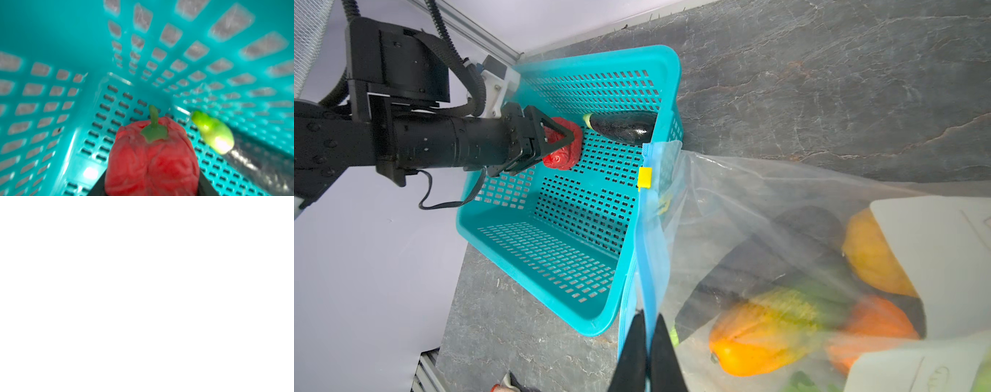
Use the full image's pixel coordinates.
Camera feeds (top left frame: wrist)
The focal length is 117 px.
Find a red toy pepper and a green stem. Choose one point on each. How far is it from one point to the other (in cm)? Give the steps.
Red toy pepper: pixel (152, 161), depth ≈ 6.7 cm
Green stem: pixel (154, 132), depth ≈ 7.8 cm
Gap in the image plane ≈ 1.3 cm
Depth gap = 7.8 - 6.7 = 1.1 cm
Total distance = √(gap in the image plane² + depth gap²) = √(1.3² + 1.1²) = 1.7 cm
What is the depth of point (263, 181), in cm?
10.2
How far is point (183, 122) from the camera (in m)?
0.122
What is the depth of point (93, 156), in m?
0.114
